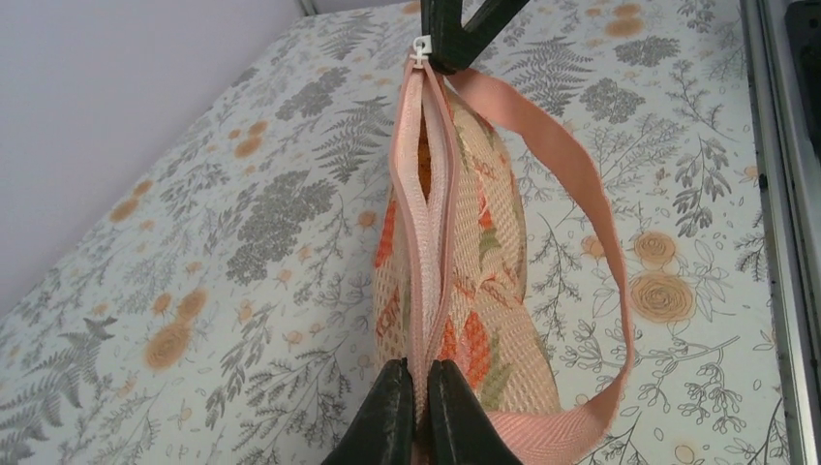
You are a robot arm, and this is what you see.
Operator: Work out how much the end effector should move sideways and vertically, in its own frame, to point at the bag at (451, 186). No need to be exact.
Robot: 0.01 m right, 0.03 m up
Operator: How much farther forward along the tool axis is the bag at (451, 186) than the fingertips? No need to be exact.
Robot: 0.06 m
